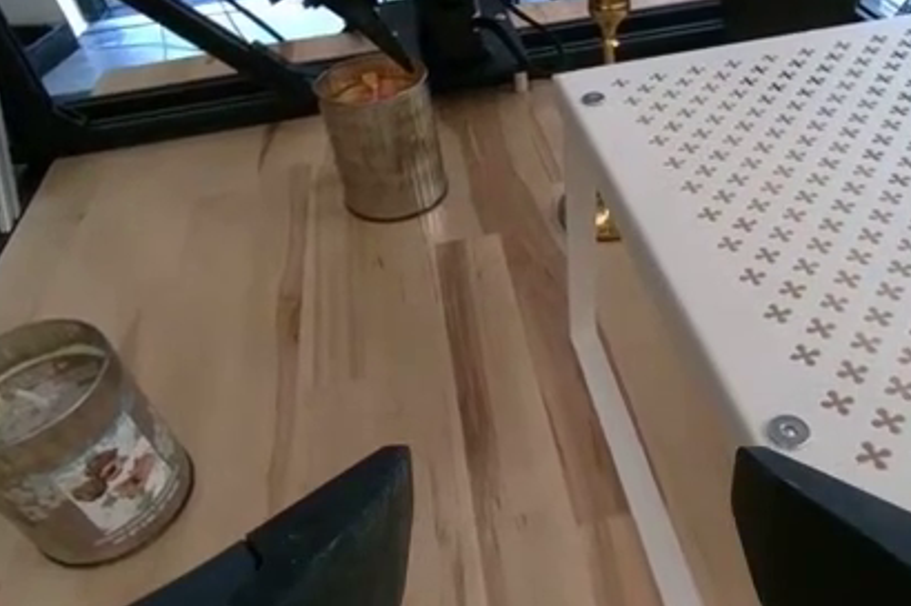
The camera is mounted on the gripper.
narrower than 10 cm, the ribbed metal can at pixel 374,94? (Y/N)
Y.
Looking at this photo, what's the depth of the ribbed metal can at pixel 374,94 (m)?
About 0.480 m.
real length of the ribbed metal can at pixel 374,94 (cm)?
About 11.5 cm.
